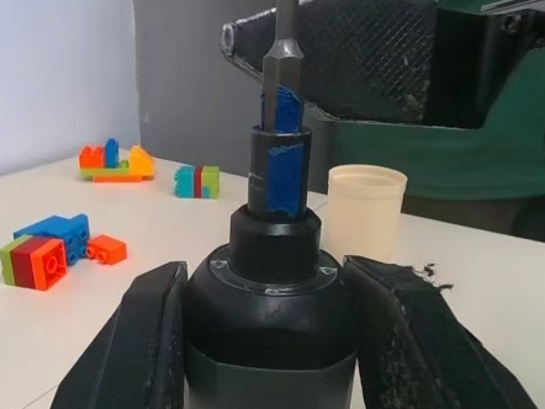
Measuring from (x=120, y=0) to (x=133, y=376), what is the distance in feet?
2.904

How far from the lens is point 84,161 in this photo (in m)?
0.657

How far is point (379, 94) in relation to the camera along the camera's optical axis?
0.102 meters

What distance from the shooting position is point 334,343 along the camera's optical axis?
84 mm

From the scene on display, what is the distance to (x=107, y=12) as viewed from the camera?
81.1cm

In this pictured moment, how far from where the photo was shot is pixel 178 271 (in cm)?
9.3

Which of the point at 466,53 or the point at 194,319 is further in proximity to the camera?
the point at 466,53

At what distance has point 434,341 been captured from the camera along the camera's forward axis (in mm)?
68

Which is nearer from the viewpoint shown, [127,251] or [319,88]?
[319,88]

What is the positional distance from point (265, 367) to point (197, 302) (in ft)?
0.056

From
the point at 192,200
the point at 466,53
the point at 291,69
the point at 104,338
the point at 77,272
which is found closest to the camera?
the point at 104,338

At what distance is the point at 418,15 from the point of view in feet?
0.343

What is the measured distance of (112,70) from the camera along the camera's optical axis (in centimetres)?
83.9

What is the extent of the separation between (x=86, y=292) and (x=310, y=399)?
1.102 feet

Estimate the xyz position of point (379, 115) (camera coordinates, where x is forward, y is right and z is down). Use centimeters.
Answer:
(10.2, 2.1, -1.8)

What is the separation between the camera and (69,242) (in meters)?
0.416

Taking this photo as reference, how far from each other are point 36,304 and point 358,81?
341 mm

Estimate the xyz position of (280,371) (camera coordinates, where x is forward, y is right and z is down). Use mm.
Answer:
(80, 1, 28)

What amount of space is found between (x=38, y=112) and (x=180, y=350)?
74.5 centimetres

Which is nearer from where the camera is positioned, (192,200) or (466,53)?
(466,53)

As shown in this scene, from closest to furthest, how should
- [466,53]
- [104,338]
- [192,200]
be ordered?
[104,338] < [466,53] < [192,200]

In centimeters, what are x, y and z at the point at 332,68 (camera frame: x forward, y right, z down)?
(9.4, 1.1, -2.5)

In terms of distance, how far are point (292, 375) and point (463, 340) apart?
0.027 metres
